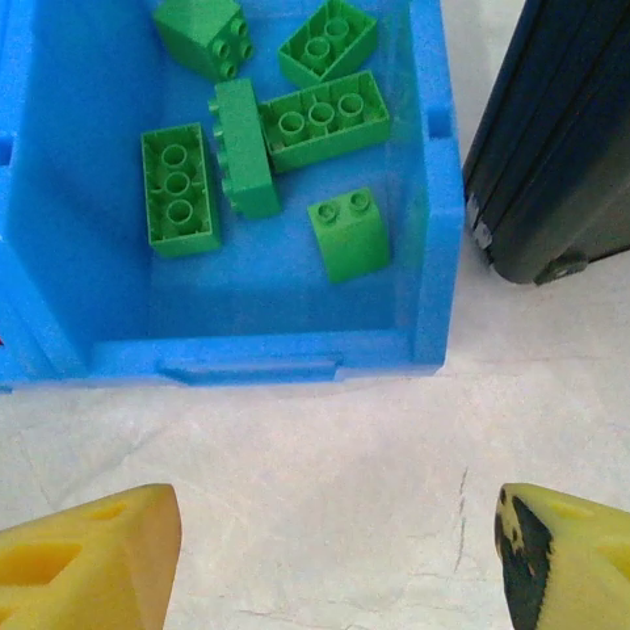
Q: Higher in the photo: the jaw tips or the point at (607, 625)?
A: The jaw tips
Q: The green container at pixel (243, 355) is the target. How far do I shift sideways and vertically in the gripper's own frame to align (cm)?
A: Left: 3.7 cm and down: 3.4 cm
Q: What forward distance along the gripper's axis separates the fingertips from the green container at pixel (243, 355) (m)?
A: 0.113 m
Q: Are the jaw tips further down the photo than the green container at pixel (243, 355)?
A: Yes
